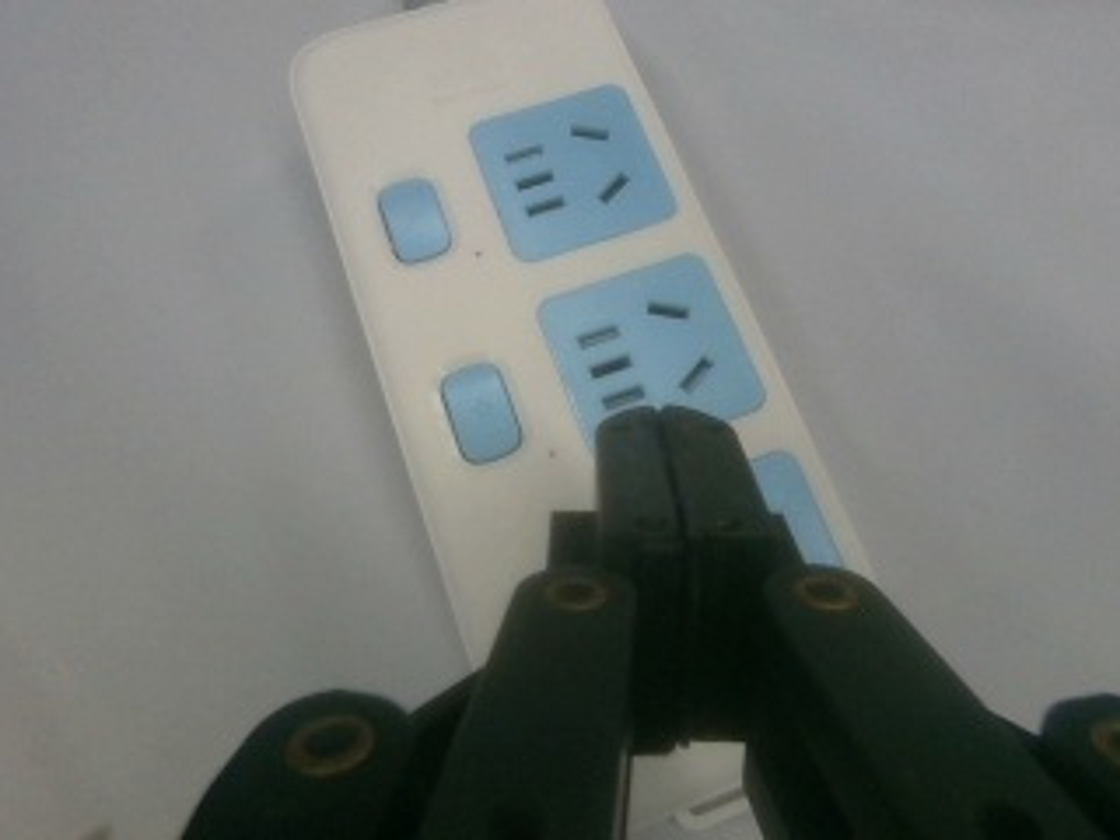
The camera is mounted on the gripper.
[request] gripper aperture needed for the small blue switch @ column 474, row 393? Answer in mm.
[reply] ~10 millimeters.
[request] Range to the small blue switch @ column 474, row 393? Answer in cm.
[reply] ~13.9 centimeters.
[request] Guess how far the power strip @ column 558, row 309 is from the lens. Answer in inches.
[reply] ~5.7 inches.
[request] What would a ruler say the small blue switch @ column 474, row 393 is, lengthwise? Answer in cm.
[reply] ~1.7 centimeters.
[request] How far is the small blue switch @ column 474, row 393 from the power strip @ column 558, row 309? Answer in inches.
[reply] ~0.9 inches.
